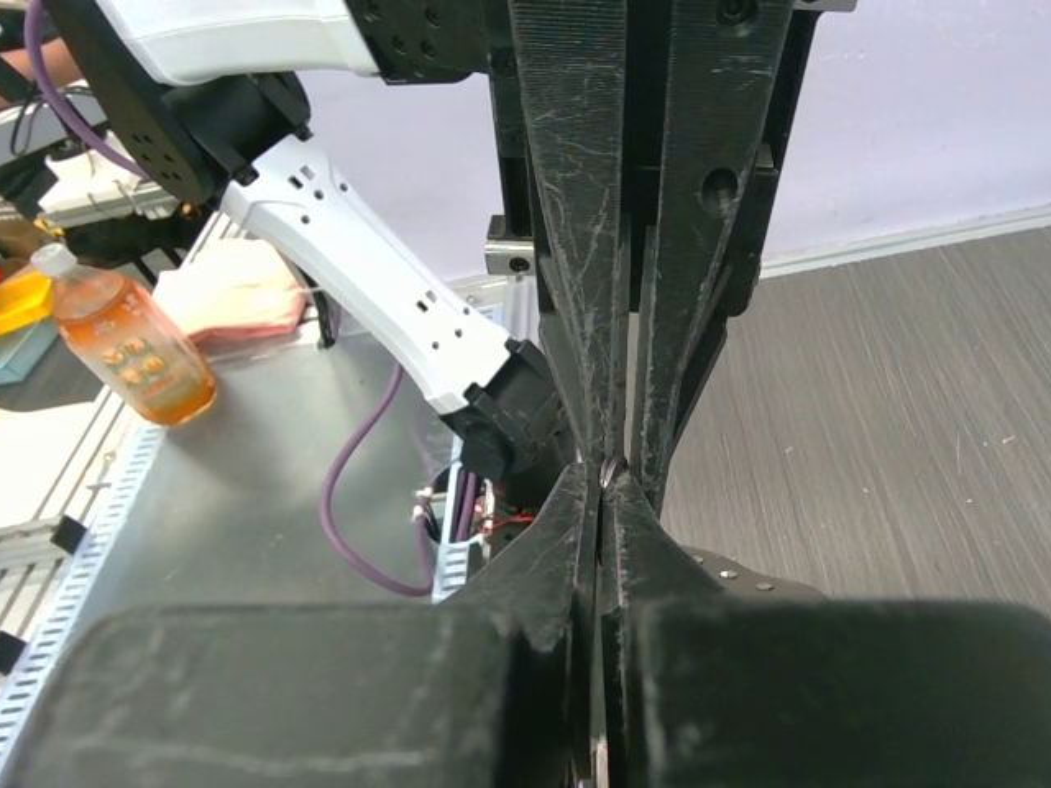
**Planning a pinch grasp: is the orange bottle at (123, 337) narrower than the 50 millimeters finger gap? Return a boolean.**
false

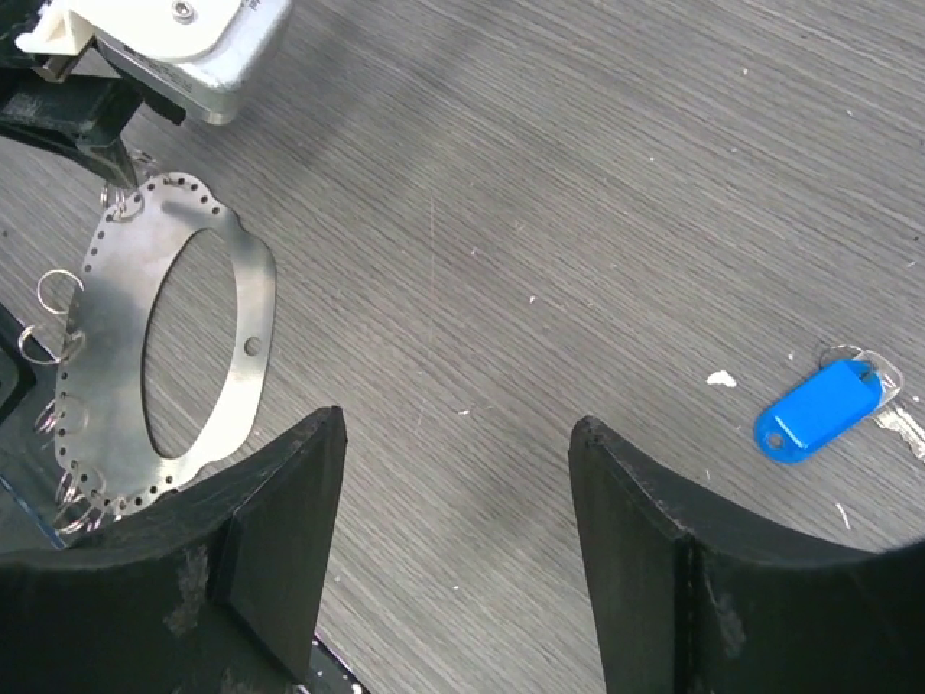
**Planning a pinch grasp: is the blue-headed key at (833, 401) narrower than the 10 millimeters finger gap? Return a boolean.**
false

